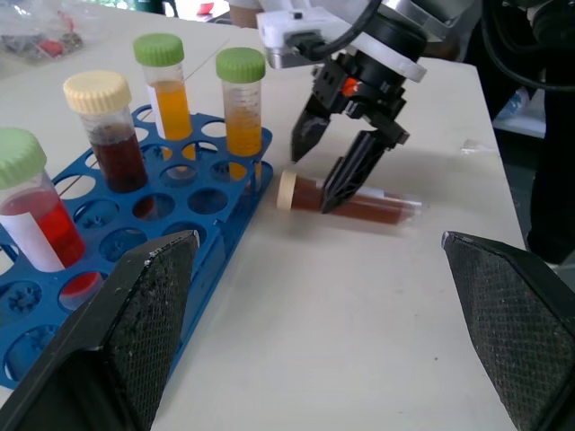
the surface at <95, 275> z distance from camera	8 inches.
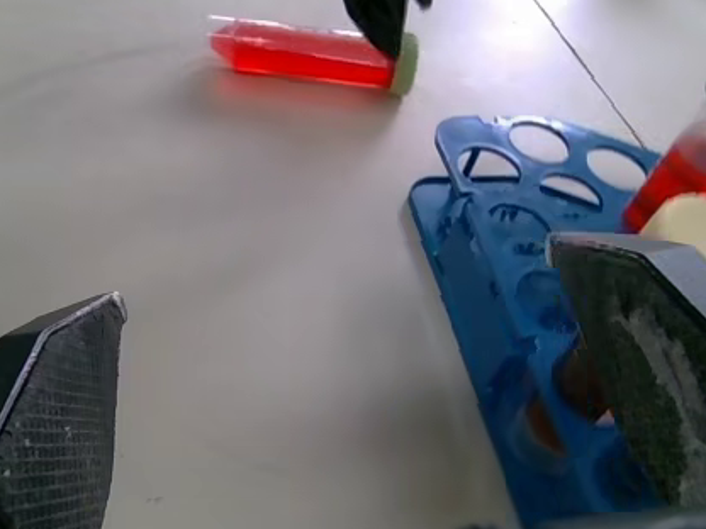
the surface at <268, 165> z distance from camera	13 inches.
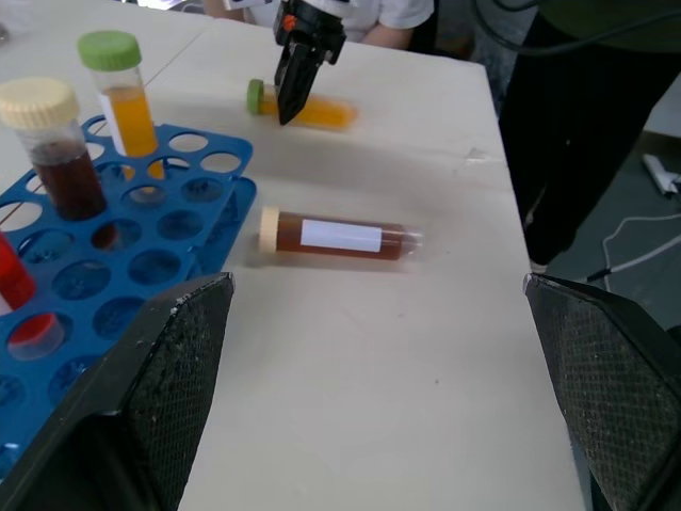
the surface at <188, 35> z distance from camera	22 inches.
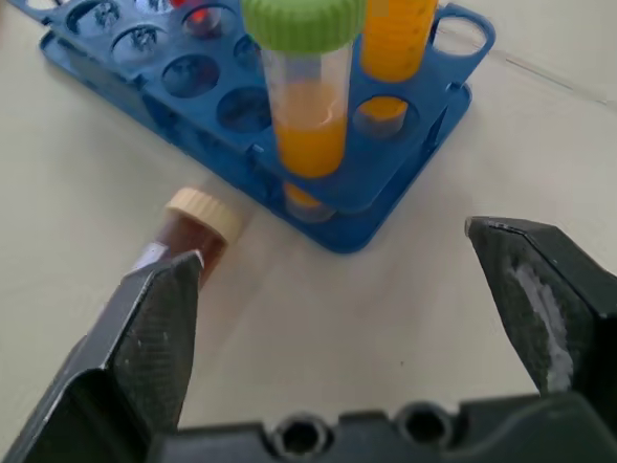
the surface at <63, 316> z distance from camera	7 inches.
